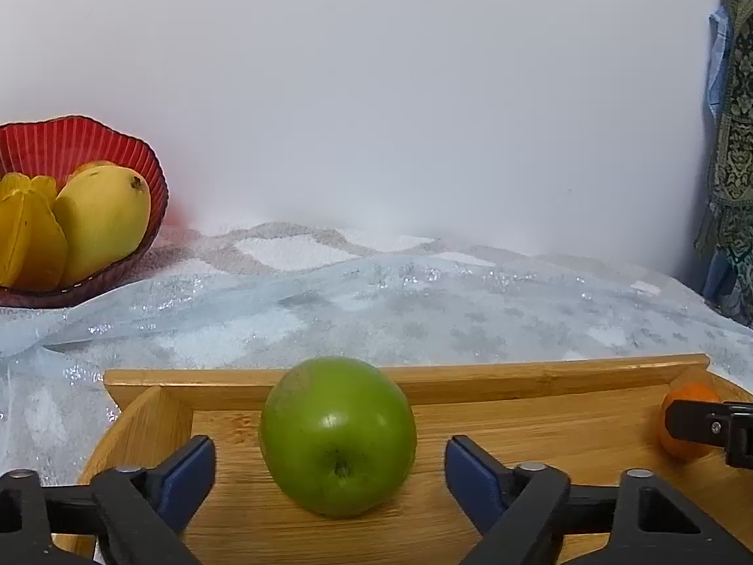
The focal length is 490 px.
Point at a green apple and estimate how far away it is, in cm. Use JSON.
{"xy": [337, 427], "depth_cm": 15.2}
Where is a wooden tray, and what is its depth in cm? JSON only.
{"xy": [582, 418], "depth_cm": 24.2}
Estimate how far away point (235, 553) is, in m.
0.165
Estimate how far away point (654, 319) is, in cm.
39.4
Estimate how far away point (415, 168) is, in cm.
52.4
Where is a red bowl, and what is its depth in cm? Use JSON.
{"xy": [52, 148], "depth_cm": 39.8}
